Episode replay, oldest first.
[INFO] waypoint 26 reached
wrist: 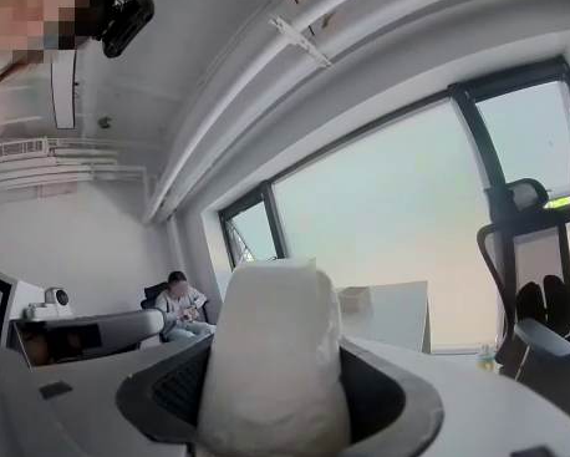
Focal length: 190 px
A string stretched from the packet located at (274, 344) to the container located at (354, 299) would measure 30.3 inches.
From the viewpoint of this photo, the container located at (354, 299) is 29.2 inches away.
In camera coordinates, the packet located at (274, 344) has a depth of 3.1 inches.
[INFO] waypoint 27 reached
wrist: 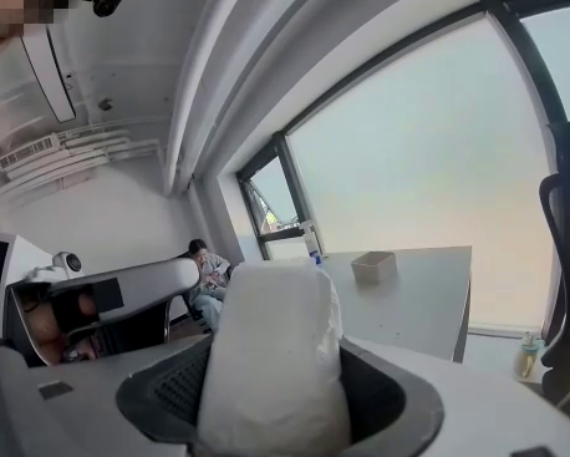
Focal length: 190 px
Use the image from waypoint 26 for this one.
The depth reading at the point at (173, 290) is 61.6 inches.
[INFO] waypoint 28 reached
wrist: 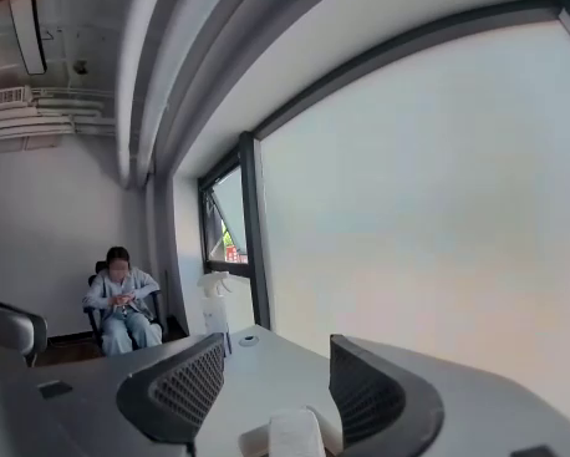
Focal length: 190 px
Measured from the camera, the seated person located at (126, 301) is 43.7 inches away.
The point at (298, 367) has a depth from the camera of 15.2 inches.
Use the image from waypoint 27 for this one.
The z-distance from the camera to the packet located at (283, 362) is 3.1 inches.
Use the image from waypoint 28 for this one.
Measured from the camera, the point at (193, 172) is 63.6 inches away.
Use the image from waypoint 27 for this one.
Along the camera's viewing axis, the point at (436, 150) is 31.6 inches out.
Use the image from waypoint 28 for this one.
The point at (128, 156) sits 55.7 inches from the camera.
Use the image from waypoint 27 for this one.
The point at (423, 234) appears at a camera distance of 38.3 inches.
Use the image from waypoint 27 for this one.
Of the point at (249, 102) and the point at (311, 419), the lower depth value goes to the point at (311, 419).
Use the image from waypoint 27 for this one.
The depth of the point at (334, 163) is 52.1 inches.
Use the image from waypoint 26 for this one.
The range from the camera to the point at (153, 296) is 65.4 inches.
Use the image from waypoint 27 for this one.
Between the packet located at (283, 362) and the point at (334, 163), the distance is 55.1 inches.
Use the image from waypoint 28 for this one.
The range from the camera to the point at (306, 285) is 36.1 inches.
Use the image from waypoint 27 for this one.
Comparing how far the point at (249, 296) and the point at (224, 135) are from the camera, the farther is the point at (224, 135).
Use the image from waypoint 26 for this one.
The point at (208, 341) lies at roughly 3.4 inches from the camera.
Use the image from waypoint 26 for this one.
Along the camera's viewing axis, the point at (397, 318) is 22.6 inches out.
